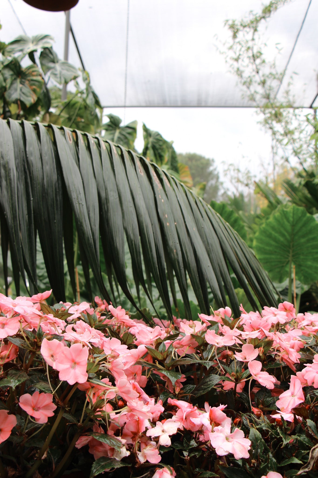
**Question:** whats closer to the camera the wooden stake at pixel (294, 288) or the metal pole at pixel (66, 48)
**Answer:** the wooden stake

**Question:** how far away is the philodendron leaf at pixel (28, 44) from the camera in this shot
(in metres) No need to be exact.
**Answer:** 4.1 m

